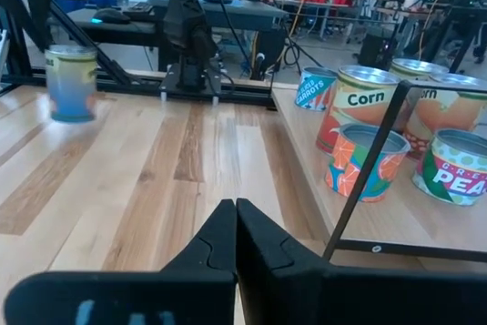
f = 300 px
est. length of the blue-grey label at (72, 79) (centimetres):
10
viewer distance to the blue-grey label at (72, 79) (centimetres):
45
